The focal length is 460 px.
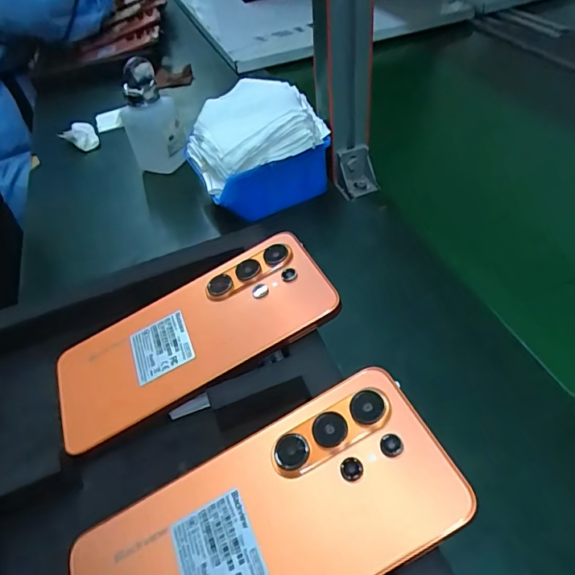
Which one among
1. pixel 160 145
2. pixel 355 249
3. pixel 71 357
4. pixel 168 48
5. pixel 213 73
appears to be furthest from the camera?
pixel 168 48

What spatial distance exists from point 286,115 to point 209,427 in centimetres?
31.4

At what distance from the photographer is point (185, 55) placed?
3.153 ft

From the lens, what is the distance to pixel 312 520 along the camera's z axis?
0.631ft

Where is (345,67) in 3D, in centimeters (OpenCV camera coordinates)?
(5.4, -20.7, 43.7)

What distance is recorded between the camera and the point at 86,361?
0.953ft

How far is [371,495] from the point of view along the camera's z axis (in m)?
0.19

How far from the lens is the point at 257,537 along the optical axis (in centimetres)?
19.4

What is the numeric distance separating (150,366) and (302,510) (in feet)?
0.39

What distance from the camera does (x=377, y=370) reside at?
0.22 meters

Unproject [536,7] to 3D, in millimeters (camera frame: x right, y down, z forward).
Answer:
(539, -605, 1004)

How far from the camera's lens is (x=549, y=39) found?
833 millimetres

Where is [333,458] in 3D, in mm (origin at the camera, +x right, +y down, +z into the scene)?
(20, 75, 204)

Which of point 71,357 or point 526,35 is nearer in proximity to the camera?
point 71,357

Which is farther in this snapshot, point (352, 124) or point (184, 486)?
point (352, 124)

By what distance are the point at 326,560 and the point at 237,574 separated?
0.122 feet

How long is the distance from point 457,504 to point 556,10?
1.19m

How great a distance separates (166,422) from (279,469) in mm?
84

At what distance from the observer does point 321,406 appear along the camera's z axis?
221mm

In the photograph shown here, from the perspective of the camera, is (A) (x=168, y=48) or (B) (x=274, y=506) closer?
(B) (x=274, y=506)

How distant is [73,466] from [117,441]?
24mm

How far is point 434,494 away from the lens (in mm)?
184

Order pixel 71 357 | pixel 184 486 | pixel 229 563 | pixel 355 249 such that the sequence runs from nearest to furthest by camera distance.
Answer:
pixel 229 563 → pixel 184 486 → pixel 71 357 → pixel 355 249
